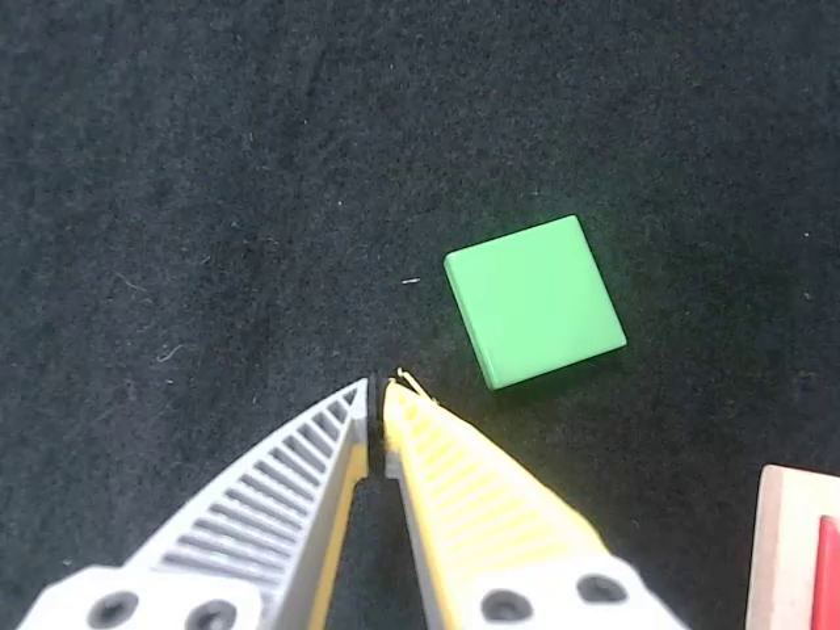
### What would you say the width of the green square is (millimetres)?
35 millimetres, roughly.

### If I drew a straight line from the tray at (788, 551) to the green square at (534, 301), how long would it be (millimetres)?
They're about 84 millimetres apart.

